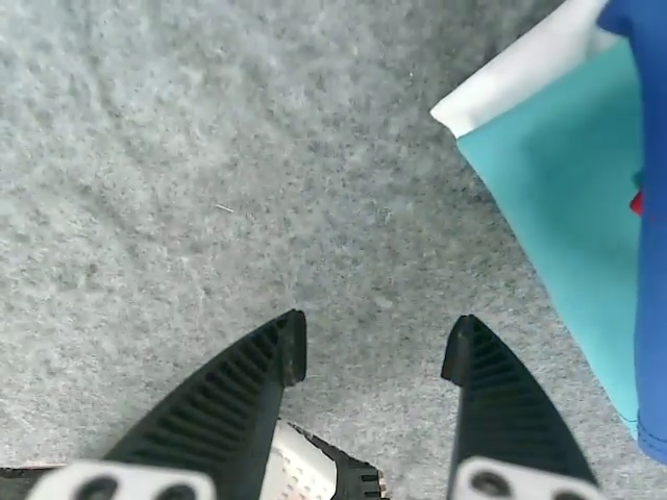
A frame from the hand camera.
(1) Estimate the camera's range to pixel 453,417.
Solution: 24.8 cm
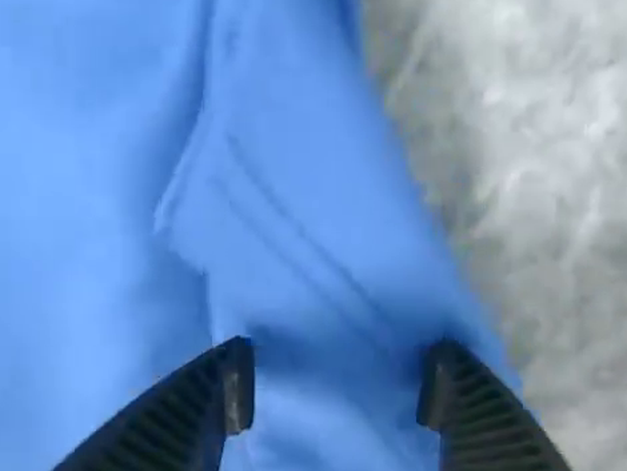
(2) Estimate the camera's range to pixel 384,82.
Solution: 11.7 cm
